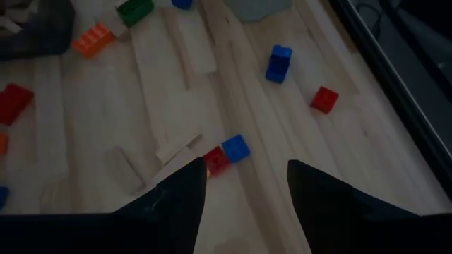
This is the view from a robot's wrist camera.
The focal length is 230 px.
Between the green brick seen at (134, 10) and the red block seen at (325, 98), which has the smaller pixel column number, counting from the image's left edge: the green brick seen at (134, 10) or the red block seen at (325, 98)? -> the green brick
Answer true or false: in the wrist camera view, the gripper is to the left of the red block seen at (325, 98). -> true
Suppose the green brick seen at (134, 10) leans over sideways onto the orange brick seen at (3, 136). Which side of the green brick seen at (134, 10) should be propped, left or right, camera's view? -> left
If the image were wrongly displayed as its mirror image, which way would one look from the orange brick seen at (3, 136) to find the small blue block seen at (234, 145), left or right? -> left
